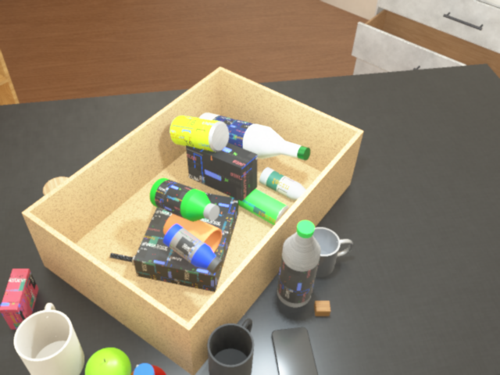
Question: What is the distance between the bottle at x=281, y=183 and the surface at x=455, y=273, measured point to point?
Answer: 16.7 in

Question: How far is the mug at x=48, y=341 from where the picture was taken?
Answer: 38.2 in

Question: The bottle at x=281, y=183 — depth?
Answer: 48.4 in

Question: What's the distance to the surface at x=455, y=273 from the camera position?
Answer: 44.3 in

Question: depth from camera for the surface at x=461, y=265
Answer: 44.9 in

Question: Please tell me the depth of the surface at x=184, y=104 as seen from the camera.
Answer: 49.1 in

